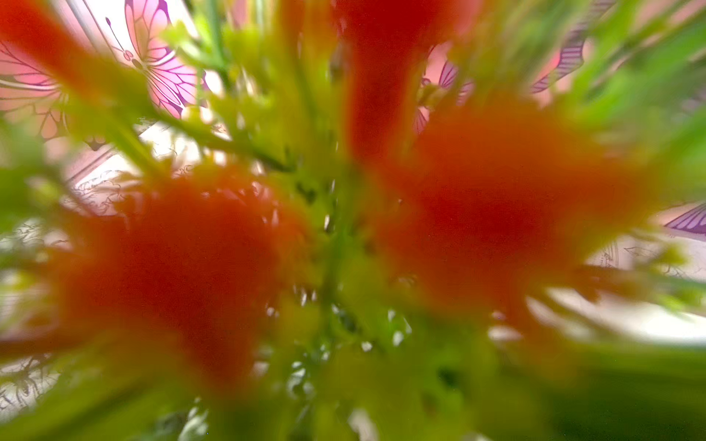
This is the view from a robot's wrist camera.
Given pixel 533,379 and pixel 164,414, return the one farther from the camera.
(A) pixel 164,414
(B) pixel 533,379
(B) pixel 533,379
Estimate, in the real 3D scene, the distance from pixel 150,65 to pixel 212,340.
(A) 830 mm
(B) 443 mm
(B) 443 mm
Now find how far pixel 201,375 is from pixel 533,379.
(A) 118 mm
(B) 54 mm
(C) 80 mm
(A) 118 mm
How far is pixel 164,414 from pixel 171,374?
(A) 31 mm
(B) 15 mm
(A) 31 mm
